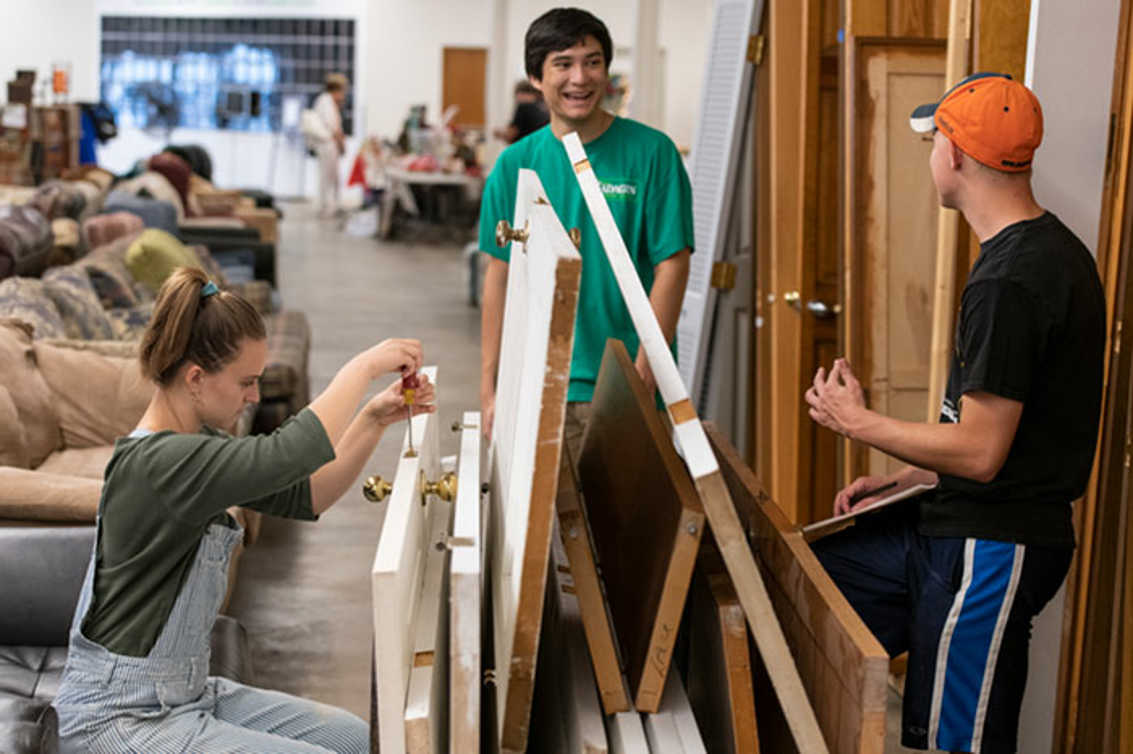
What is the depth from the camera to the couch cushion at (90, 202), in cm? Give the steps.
Edge pixels: (82, 179), (82, 221)
Physical size across the line of sight ≈ 28.8 cm
Size in the image = 221 − 179 = 42 px
Focal length ≈ 1260 px
Distance from the camera = focal length × physical size / size in the image = 1260 × 28.8 / 42 = 864.0 cm
